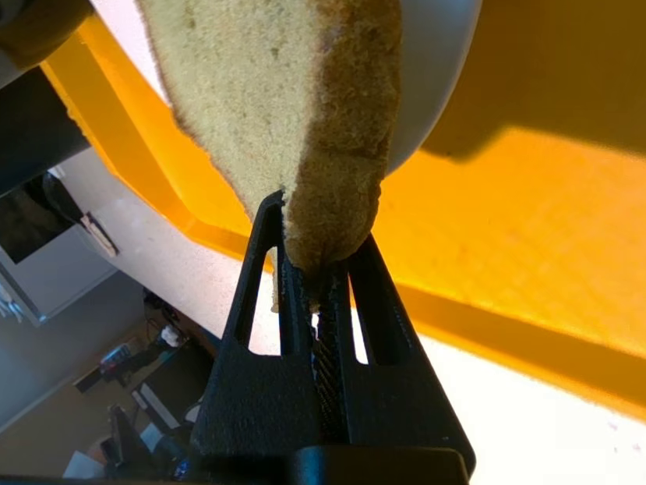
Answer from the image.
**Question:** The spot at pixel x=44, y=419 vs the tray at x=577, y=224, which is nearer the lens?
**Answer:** the tray at x=577, y=224

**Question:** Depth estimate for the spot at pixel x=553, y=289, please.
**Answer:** approximately 0.15m

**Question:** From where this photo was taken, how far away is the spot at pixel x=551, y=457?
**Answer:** approximately 0.21m

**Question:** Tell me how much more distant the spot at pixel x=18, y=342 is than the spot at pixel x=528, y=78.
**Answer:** approximately 1.04m

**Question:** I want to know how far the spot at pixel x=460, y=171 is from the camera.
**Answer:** approximately 0.14m

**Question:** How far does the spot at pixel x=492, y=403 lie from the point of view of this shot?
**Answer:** approximately 0.22m

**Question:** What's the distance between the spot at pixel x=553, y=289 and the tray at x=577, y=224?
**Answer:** approximately 0.03m

